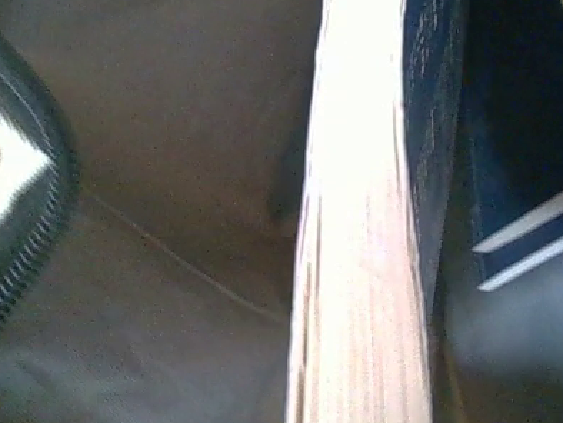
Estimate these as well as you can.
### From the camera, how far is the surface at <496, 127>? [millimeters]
264 millimeters

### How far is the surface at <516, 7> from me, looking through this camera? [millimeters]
261 millimeters

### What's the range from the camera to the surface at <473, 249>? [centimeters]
27.6 centimeters

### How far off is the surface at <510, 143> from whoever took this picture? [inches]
9.9 inches

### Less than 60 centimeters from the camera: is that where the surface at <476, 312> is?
yep

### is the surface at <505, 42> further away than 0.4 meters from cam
nope

